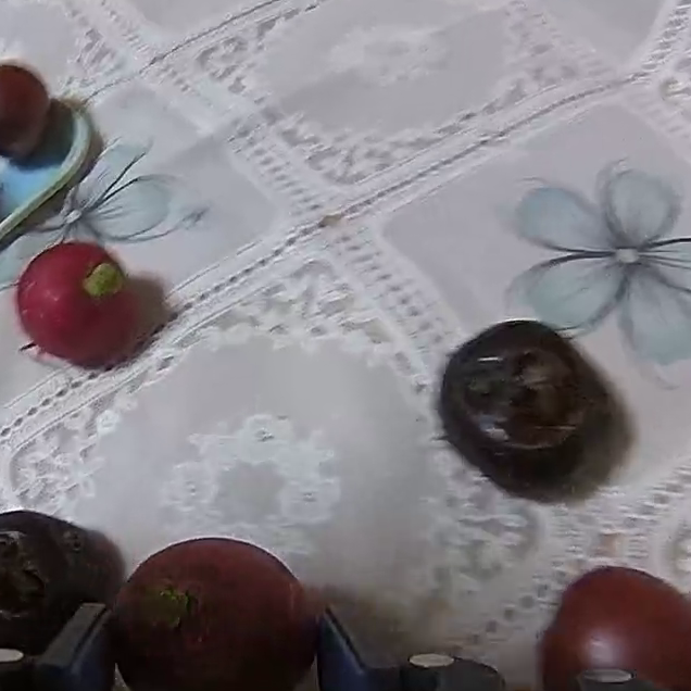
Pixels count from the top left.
Which side of centre would the red radish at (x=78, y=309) appear on in a copy of this photo wrongly mirrored left-to-right once, left or right?
=> right
From which side should air be blown at the red radish to move it away from the photo's middle, right or left?
=> right
